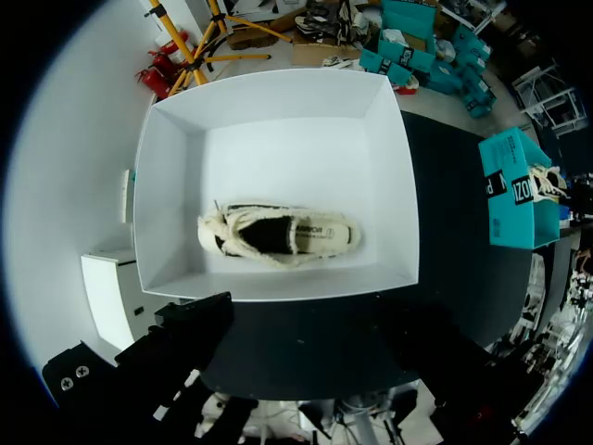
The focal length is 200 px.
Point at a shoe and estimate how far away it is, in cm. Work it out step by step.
Position in the image: (274, 235)
Edges: (275, 266), (280, 206)
Size in the image = √((280 − 275)² + (266 − 206)²) = 60 px
Real size ≈ 8.3 cm
Depth = focal length × real size ÷ size in the image = 200 × 8.3 ÷ 60 = 27.7 cm
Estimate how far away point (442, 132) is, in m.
0.342
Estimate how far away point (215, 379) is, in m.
0.347
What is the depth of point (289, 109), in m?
0.308
